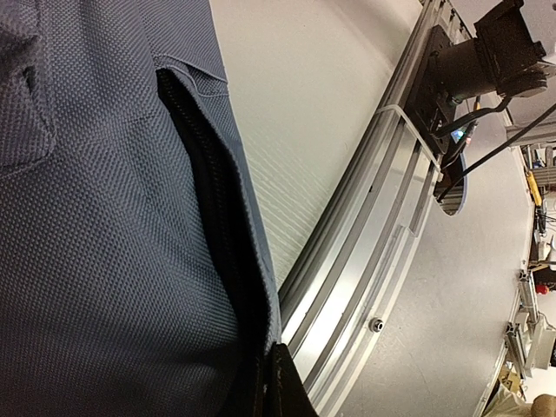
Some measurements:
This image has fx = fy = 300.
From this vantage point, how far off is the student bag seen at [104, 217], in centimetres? 6.8 centimetres
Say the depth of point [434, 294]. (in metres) 0.263 metres
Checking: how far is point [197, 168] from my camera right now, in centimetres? 9.6 centimetres
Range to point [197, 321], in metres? 0.087 metres
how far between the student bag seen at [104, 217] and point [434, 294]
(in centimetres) 30.3 centimetres
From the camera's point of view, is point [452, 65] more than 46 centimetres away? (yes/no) No
